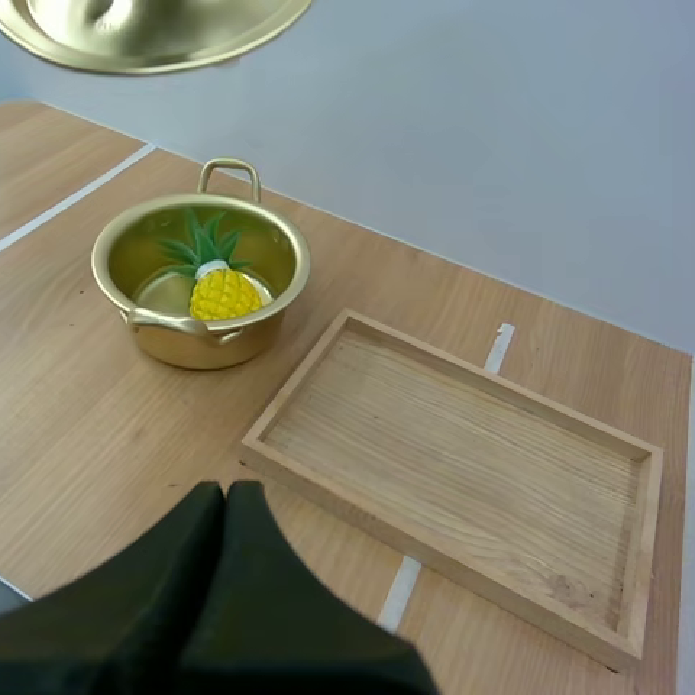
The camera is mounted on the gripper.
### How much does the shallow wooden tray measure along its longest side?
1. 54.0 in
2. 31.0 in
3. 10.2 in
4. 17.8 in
3. 10.2 in

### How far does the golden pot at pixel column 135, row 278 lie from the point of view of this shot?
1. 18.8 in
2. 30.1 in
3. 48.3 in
1. 18.8 in

